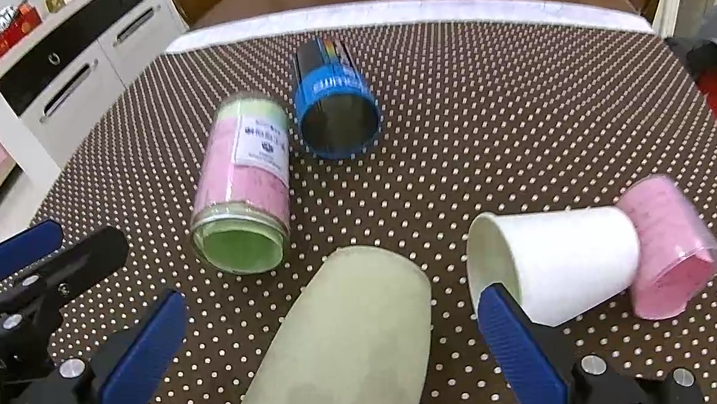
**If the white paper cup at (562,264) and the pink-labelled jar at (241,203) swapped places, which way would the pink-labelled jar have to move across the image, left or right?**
Right.

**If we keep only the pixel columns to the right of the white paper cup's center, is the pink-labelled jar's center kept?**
No.

